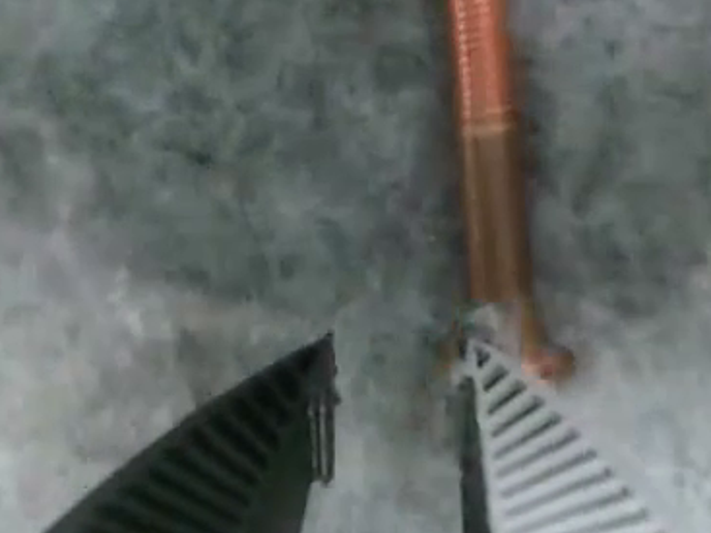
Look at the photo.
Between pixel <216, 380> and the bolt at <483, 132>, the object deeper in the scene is pixel <216, 380>.
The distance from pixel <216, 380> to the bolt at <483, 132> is 0.070 meters.
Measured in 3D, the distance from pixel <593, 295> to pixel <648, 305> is 0.009 meters.
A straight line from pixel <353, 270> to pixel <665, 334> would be 0.053 meters long.
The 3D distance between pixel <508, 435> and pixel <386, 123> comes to 0.056 meters.
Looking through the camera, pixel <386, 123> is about 0.139 meters away.
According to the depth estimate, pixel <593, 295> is 0.145 meters from the camera.
